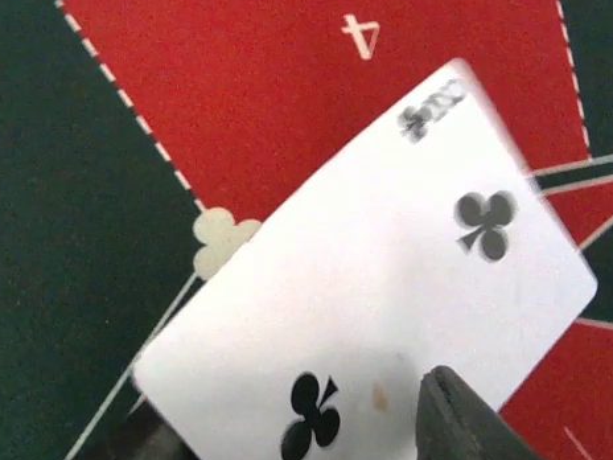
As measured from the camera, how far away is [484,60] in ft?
0.422

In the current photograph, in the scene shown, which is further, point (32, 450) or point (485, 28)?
point (485, 28)

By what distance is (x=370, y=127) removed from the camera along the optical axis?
117 mm

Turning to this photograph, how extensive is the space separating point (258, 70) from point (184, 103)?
19mm

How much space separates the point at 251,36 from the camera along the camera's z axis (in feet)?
0.399

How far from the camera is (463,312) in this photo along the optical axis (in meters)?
0.106

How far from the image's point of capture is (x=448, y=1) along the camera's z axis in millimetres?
132

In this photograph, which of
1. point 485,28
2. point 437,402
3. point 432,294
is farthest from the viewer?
point 485,28

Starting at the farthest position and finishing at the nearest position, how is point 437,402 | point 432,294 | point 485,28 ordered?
point 485,28
point 432,294
point 437,402

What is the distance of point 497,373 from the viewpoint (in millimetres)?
106

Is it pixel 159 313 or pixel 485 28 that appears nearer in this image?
pixel 159 313

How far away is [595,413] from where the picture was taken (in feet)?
0.355

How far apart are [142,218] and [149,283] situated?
0.014m

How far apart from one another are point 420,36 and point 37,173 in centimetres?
9.5

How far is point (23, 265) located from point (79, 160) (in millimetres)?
24

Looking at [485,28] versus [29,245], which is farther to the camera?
[485,28]

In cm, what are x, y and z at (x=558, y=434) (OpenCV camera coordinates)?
(5.2, 4.2, 10.6)

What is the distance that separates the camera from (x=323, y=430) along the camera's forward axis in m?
0.091

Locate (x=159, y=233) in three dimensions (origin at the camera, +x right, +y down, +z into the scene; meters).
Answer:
(-0.030, 0.001, 0.106)

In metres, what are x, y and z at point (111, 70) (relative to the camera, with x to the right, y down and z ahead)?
(-0.044, -0.036, 0.115)

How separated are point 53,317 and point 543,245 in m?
0.104

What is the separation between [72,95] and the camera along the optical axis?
0.367 feet
